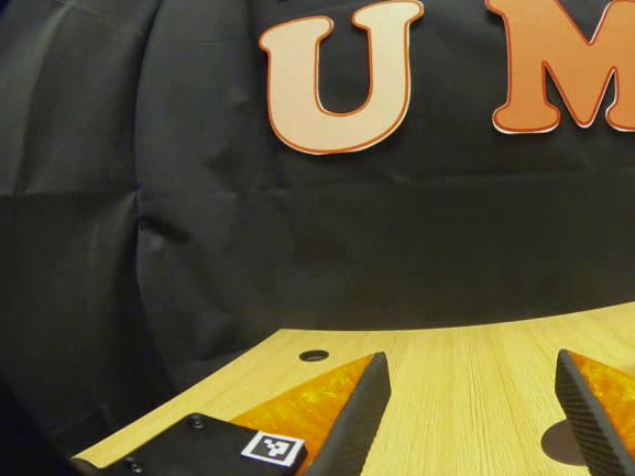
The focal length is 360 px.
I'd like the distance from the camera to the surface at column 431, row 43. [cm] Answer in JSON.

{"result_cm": 50.9}

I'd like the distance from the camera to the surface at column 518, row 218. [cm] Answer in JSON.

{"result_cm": 53.0}

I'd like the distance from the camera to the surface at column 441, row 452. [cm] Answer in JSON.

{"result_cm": 30.1}

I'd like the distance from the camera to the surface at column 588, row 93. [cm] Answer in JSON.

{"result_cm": 42.5}

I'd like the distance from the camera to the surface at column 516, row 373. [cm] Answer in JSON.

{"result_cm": 42.3}

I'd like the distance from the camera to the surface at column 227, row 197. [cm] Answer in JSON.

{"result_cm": 71.1}

